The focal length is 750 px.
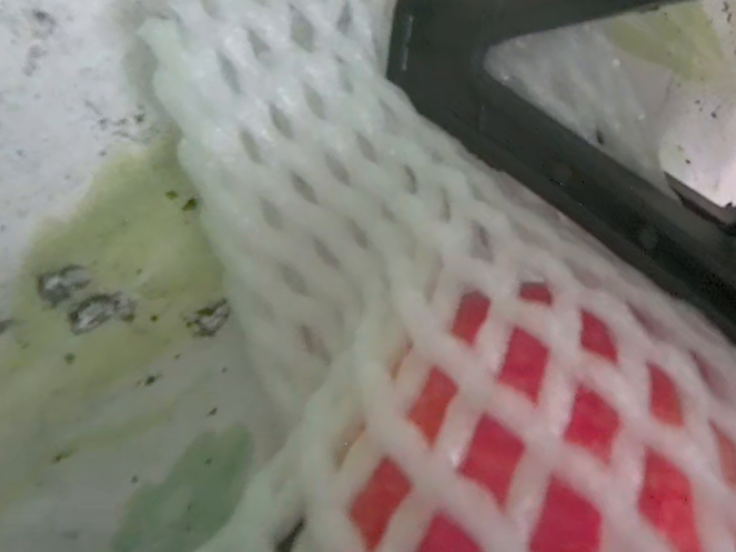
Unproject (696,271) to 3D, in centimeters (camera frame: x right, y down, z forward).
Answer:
(4.4, 0.0, 9.6)

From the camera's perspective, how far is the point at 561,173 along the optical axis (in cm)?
10.6

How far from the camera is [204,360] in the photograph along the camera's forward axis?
125 millimetres

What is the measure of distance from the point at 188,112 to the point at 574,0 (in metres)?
0.059

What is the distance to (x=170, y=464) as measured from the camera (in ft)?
0.409

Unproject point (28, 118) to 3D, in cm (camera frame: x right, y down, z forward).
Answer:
(-4.4, -2.1, 11.3)

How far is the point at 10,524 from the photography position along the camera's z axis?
0.386ft

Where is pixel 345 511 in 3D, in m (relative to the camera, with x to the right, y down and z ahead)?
(-0.001, 0.021, 0.081)

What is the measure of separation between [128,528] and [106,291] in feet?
0.101

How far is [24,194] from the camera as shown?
0.114 m

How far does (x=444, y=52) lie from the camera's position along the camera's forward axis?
0.112 meters

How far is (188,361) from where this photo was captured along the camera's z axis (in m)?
0.124

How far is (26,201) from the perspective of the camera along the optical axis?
11.4 cm

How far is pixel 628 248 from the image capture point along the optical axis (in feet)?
0.326

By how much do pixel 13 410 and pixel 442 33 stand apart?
74 millimetres
